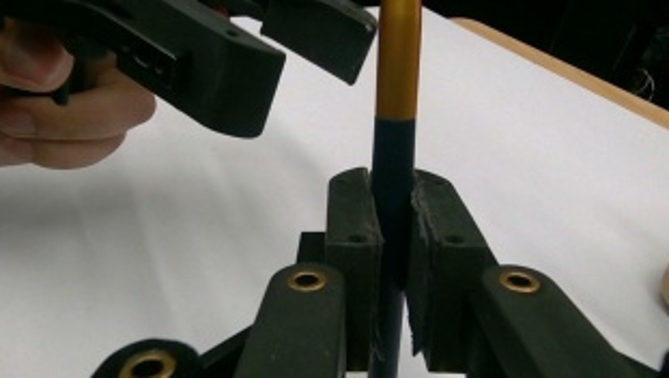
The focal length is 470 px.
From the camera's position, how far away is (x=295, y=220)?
25.4 centimetres

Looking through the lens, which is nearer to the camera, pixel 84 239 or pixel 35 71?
pixel 35 71

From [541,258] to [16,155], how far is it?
248mm

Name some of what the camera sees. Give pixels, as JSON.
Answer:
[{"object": "upright orange-and-black brush", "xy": [396, 52]}]

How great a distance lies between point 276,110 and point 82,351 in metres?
0.214

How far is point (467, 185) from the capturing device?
29.5 centimetres

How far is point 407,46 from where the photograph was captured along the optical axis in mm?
73

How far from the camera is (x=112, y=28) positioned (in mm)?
104

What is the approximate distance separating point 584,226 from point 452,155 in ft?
0.311

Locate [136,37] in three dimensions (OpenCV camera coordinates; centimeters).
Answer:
(-4.3, -3.3, 10.3)

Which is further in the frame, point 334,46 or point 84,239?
point 84,239

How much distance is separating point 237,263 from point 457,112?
23.3 cm

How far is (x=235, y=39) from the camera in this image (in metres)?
0.097

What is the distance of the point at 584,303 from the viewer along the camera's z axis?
0.223 meters

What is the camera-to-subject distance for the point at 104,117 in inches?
6.94

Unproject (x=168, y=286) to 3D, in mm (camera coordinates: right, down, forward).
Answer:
(-74, 44, 211)

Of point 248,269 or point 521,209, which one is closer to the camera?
point 248,269

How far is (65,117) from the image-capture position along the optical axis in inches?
6.75
